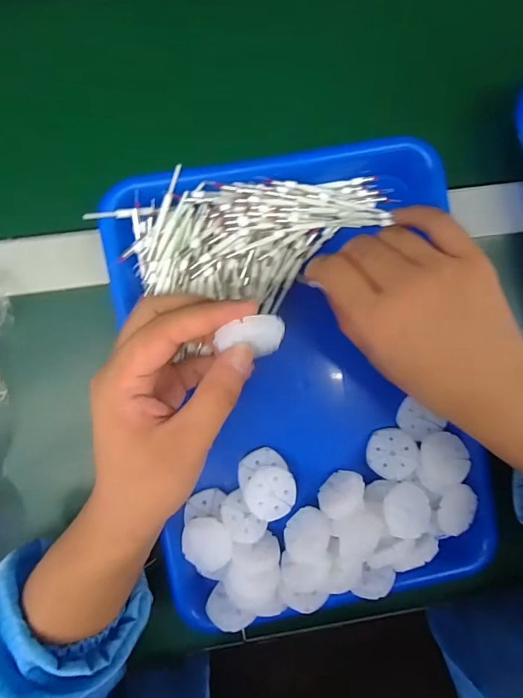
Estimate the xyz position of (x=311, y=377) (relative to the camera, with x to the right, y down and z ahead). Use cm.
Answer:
(4.2, 2.4, 34.7)

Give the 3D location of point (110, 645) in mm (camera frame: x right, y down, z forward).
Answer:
(-94, 185, 259)

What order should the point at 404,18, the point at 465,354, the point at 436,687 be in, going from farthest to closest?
1. the point at 404,18
2. the point at 436,687
3. the point at 465,354

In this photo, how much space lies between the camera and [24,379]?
322 mm

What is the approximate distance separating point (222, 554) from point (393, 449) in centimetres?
15.0

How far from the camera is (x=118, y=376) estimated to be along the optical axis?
0.691ft

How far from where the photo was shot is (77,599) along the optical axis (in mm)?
233

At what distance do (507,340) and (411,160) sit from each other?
0.149 m

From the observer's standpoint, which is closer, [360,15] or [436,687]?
[436,687]

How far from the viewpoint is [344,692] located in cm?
28.8

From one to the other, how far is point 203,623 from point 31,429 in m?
0.196

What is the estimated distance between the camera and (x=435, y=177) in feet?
0.992

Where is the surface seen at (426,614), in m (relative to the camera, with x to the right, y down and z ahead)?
(0.134, 0.216, 0.337)

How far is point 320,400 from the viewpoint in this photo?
1.124 ft

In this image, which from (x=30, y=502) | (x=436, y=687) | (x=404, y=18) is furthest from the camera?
(x=404, y=18)

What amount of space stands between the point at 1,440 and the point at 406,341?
30.1 centimetres

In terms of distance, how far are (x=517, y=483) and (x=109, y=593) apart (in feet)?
0.926

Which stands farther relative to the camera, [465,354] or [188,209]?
[188,209]

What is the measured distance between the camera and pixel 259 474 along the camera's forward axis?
0.306 meters

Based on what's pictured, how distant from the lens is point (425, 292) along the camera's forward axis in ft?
0.777

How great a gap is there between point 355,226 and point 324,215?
0.027 metres

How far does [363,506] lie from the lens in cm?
30.2

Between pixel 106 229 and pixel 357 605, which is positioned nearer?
pixel 106 229
